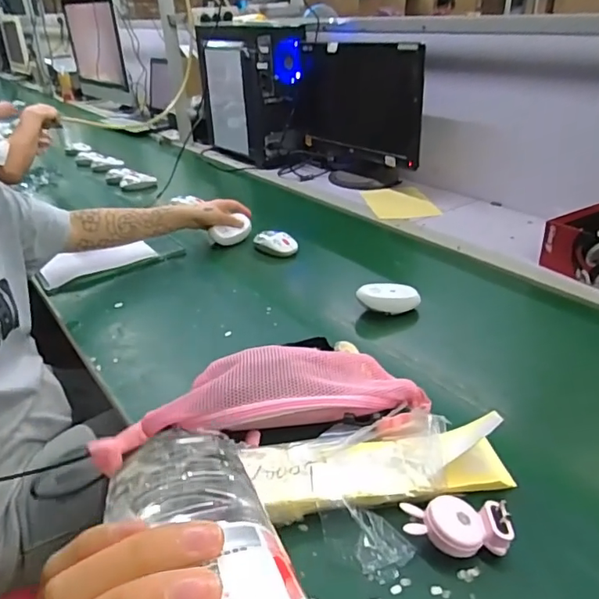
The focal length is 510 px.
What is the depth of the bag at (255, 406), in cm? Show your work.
Edge pixels: (88, 451), (417, 384)
Actual size: about 39.3 cm
Size in the image = sqrt((417 - 88)^2 + (451 - 384)^2) = 336 px
Depth = focal length * actual size / size in the image = 510 * 39.3 / 336 = 59.7 cm
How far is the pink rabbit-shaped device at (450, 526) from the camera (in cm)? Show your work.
Edge pixels: (402, 527), (513, 527)
Actual size: about 10.0 cm
Size in the image = 513 - 402 = 111 px
Depth = focal length * actual size / size in the image = 510 * 10.0 / 111 = 45.9 cm
